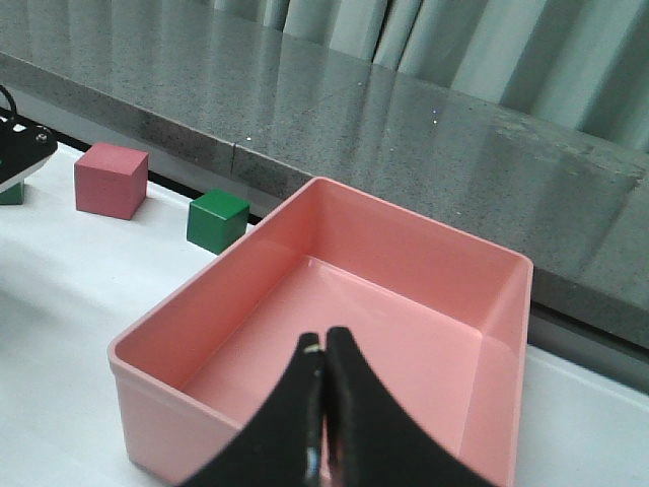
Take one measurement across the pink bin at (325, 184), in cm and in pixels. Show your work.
Actual size: about 29.6 cm
Edge pixels: (127, 329), (526, 333)
Size in pixels = sqrt((526 - 127)^2 + (333 - 329)^2) = 399 px
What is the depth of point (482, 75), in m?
1.075
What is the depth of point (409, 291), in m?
0.552
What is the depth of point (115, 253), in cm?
52.2
